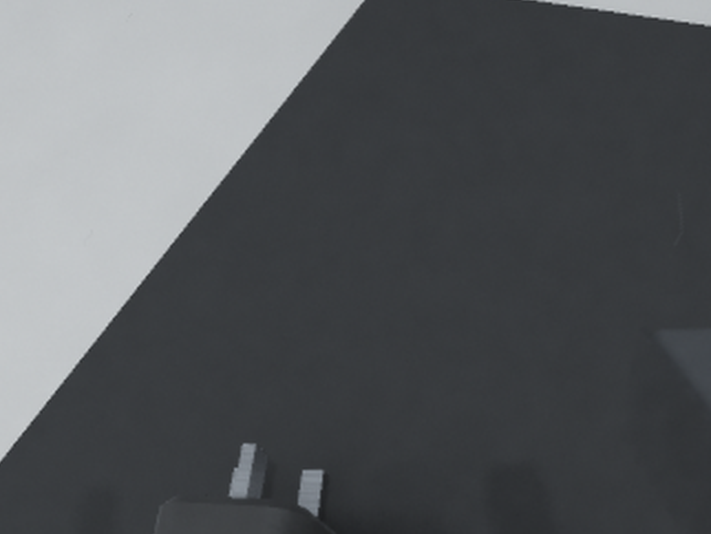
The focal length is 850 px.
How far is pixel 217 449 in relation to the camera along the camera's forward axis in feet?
0.898

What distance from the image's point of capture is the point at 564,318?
0.258 m

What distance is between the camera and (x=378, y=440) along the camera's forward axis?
10.13 inches

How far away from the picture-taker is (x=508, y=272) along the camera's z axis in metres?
0.272

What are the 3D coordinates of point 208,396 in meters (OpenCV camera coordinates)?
(-0.050, 0.043, 0.286)

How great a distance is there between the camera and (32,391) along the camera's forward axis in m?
0.316

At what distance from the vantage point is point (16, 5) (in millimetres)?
490

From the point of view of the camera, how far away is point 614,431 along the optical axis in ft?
0.776

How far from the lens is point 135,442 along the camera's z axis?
11.25 inches

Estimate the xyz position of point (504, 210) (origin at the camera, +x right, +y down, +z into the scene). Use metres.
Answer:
(0.048, -0.019, 0.285)

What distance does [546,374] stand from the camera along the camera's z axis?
0.823 feet

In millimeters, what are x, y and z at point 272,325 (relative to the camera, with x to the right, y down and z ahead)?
(-29, 20, 292)
